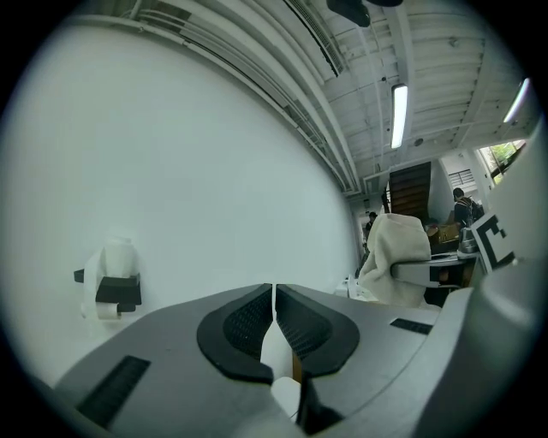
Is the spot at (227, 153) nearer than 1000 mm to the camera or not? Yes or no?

Yes

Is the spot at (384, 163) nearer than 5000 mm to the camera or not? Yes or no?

Yes

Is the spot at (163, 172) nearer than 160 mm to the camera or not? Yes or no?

No

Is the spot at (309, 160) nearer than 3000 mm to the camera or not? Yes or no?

Yes

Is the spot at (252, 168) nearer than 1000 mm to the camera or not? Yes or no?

Yes

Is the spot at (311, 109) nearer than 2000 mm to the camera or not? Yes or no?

Yes

